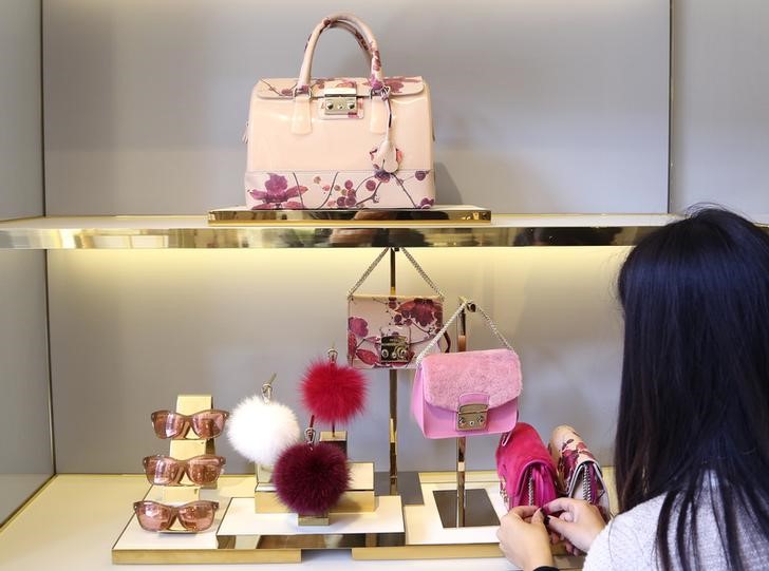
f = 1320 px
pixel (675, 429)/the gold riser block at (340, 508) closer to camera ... Pixel (675, 429).
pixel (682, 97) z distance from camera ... 246 cm.
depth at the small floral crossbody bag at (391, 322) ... 228 cm.
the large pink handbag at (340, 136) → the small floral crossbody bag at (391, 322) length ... 34 cm.
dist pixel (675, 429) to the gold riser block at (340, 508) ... 68 cm.
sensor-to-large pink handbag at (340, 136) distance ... 215 cm.
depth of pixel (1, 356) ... 226 cm.
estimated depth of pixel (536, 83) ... 242 cm.
